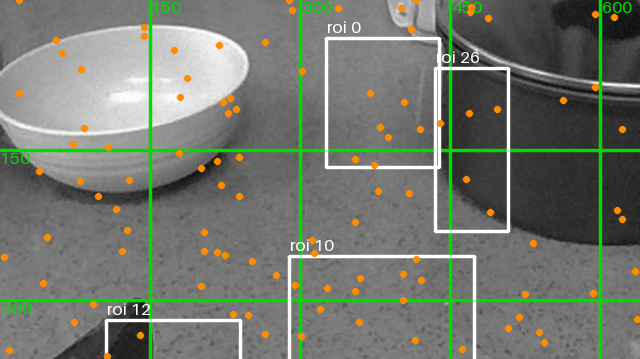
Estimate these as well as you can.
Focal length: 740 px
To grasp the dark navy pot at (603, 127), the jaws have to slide right.
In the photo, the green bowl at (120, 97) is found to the left of the gripper.
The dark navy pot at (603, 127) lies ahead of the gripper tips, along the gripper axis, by 8.4 inches.
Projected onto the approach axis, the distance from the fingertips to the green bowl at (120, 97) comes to 13.3 inches.
